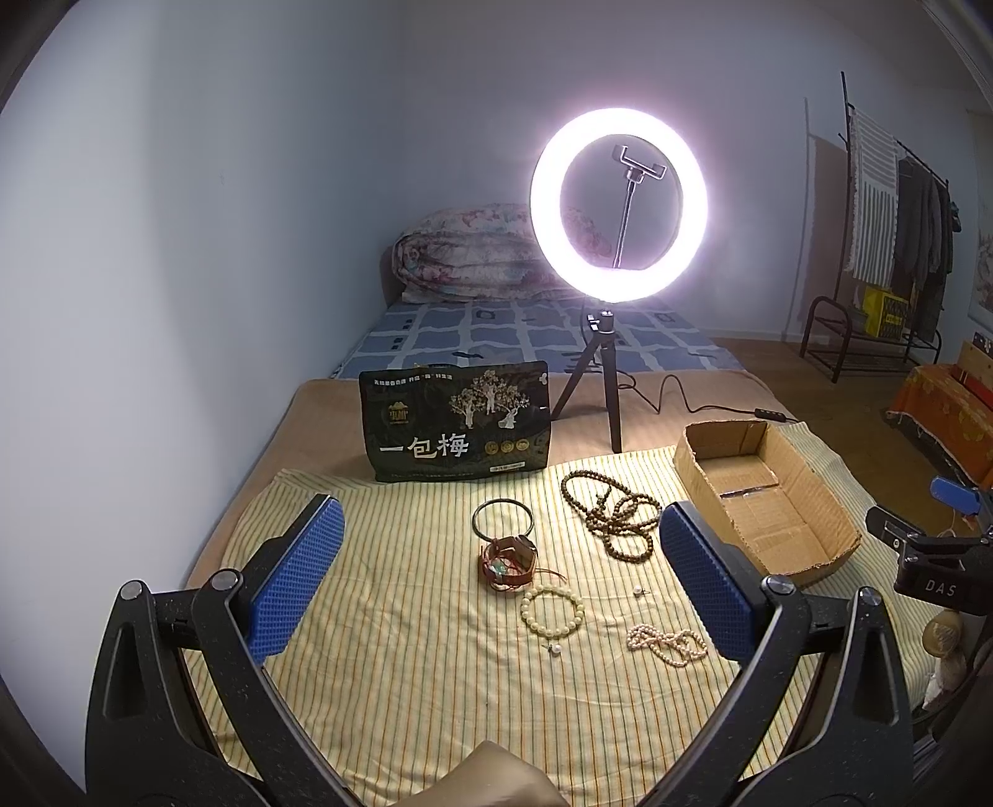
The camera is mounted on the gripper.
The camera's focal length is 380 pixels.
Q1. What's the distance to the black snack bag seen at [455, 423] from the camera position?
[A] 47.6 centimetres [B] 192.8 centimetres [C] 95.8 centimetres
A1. [A] 47.6 centimetres

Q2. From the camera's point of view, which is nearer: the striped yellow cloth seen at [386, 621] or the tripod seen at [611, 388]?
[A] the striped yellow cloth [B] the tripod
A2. [A] the striped yellow cloth

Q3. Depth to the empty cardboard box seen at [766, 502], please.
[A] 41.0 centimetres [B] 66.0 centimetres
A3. [A] 41.0 centimetres

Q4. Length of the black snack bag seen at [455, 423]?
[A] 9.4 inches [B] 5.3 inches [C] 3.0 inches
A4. [A] 9.4 inches

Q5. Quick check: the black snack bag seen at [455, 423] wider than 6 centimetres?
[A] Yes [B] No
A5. [A] Yes

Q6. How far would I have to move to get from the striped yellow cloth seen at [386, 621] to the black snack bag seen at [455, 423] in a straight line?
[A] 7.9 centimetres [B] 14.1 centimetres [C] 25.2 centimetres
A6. [C] 25.2 centimetres

